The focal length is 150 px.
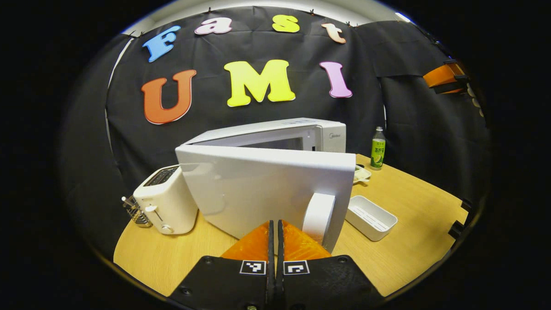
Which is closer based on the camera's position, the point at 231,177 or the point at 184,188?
the point at 231,177

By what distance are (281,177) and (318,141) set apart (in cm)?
22.6

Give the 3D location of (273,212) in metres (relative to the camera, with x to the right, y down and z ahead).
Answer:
(-0.002, 0.079, 0.163)

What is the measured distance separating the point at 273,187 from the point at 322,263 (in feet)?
0.33

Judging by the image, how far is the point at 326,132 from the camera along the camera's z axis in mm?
317

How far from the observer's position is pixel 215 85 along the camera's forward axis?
580mm

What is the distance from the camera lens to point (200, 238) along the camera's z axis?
0.885ft

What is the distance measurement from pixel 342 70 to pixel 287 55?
1.151 ft

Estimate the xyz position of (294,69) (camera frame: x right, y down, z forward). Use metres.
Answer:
(0.097, -0.532, 0.672)

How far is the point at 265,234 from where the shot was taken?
10.8 cm

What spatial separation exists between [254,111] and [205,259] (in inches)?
27.04

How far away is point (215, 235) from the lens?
11.18 inches

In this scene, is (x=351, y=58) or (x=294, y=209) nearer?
(x=294, y=209)

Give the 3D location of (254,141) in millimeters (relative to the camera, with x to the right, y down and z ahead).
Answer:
(-46, -33, 311)

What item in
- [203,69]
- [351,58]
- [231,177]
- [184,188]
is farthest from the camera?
[351,58]

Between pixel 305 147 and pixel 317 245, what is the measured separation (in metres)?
0.28

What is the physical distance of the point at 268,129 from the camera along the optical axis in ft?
1.03

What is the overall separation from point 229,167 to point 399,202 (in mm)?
470

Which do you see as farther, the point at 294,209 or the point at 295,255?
the point at 294,209

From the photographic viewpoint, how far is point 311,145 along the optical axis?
1.146ft

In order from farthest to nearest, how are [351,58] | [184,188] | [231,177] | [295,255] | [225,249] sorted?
[351,58] → [184,188] → [225,249] → [231,177] → [295,255]

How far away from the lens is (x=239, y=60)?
1.912 ft

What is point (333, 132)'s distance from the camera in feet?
1.05
